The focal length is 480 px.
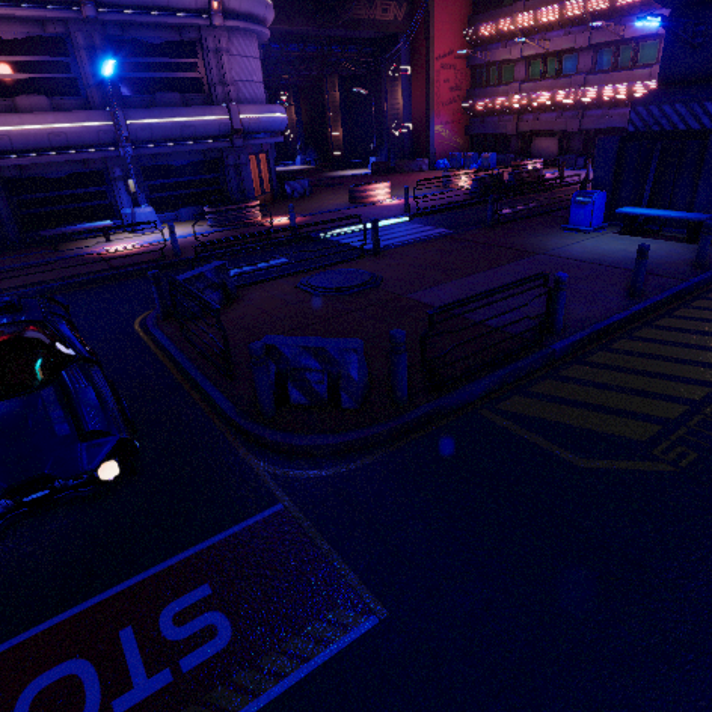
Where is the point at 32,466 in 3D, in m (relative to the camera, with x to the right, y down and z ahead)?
(-3.18, 1.10, 4.86)

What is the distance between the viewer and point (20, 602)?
178 inches

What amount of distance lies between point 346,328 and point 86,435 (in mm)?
5209

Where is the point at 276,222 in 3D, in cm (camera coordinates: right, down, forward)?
(-337, -573, 2103)

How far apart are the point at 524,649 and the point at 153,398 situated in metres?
6.41

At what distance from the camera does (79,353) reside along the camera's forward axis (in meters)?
6.48

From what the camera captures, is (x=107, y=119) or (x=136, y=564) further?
(x=107, y=119)

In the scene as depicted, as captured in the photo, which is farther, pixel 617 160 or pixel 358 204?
pixel 358 204

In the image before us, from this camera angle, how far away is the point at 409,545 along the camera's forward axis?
4.72 meters

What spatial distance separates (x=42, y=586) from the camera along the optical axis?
15.3ft

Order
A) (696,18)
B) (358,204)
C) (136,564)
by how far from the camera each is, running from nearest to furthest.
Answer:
1. (136,564)
2. (696,18)
3. (358,204)

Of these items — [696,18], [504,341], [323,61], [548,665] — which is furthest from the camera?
[323,61]

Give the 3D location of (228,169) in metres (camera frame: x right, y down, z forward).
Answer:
(-6.05, -8.89, 23.46)

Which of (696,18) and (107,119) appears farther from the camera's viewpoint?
(107,119)

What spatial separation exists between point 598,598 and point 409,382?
12.8 feet

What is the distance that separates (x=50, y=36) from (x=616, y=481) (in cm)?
2379

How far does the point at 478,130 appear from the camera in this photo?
37688 mm

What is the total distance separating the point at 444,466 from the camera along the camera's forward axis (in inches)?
226

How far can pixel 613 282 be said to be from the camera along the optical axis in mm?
10724

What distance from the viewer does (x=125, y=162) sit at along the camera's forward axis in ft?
68.8

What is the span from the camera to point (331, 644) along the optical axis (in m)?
3.87

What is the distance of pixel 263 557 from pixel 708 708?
12.2 ft

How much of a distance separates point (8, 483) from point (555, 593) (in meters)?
5.16
